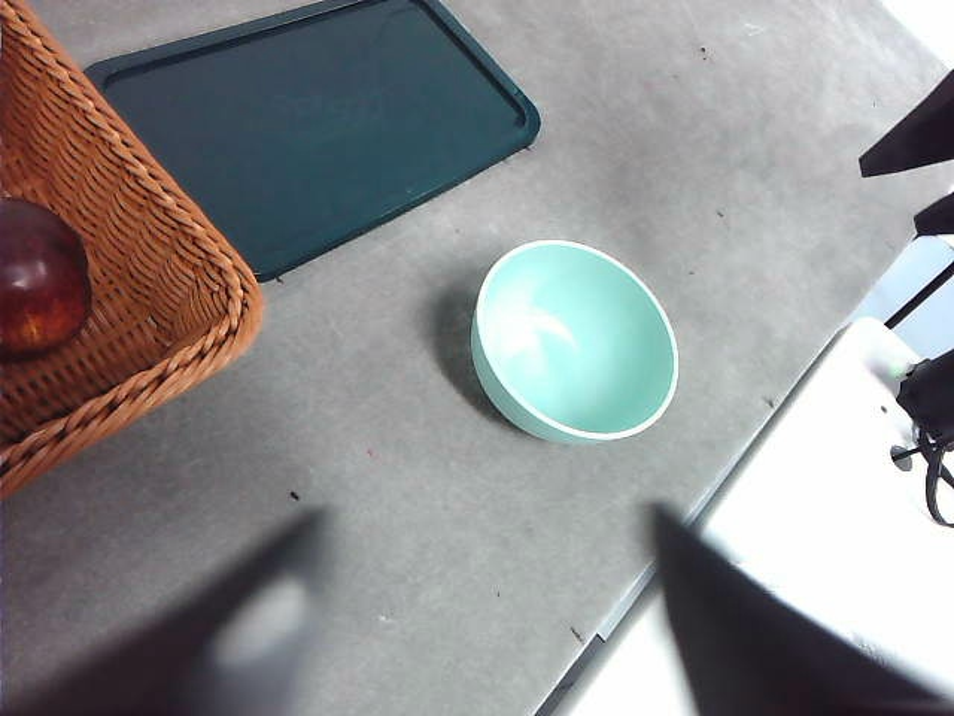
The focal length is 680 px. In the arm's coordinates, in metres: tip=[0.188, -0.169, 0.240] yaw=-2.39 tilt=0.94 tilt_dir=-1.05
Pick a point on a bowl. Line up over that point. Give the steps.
Bowl: at (574, 351)
Where the gripper would land: (346, 673)
Error right in the image ≈ 0.124 m
Error up in the image ≈ 0.188 m
Image right, in the arm's axes = (cos(yaw), sin(yaw)) = (cos(-2.39), sin(-2.39)) = (-0.731, -0.683)
Image up, in the arm's axes = (-sin(yaw), cos(yaw)) = (0.683, -0.731)
Move = error right * image right + error up * image up = 0.124 * (-0.731, -0.683) + 0.188 * (0.683, -0.731) = (0.038, -0.222) m
New position = tip + move = (0.188, -0.169) + (0.038, -0.222) = (0.226, -0.391) m
Distance to move = sqrt(0.038^2 + (-0.222)^2) = 0.225 m
Lined up already (within 0.02 m)? 0.225 >= 0.02, so no
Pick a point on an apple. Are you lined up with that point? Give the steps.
Apple: at (45, 269)
Where the gripper would land: (346, 673)
Error right in the image ≈ -0.143 m
Error up in the image ≈ 0.136 m
Image right, in the arm's axes = (cos(yaw), sin(yaw)) = (cos(-2.39), sin(-2.39)) = (-0.731, -0.683)
Image up, in the arm's axes = (-sin(yaw), cos(yaw)) = (0.683, -0.731)
Move = error right * image right + error up * image up = -0.143 * (-0.731, -0.683) + 0.136 * (0.683, -0.731) = (0.197, -0.002) m
New position = tip + move = (0.188, -0.169) + (0.197, -0.002) = (0.385, -0.171) m
Distance to move = sqrt(0.197^2 + (-0.002)^2) = 0.197 m
Lined up (within 0.02 m)? 0.197 >= 0.02, so no
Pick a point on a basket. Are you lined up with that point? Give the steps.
Basket: at (176, 299)
Where the gripper would land: (346, 673)
Error right in the image ≈ -0.099 m
Error up in the image ≈ 0.153 m
Image right, in the arm's axes = (cos(yaw), sin(yaw)) = (cos(-2.39), sin(-2.39)) = (-0.731, -0.683)
Image up, in the arm's axes = (-sin(yaw), cos(yaw)) = (0.683, -0.731)
Move = error right * image right + error up * image up = -0.099 * (-0.731, -0.683) + 0.153 * (0.683, -0.731) = (0.177, -0.044) m
New position = tip + move = (0.188, -0.169) + (0.177, -0.044) = (0.365, -0.213) m
Distance to move = sqrt(0.177^2 + (-0.044)^2) = 0.182 m
Lined up (within 0.02 m)? 0.182 >= 0.02, so no
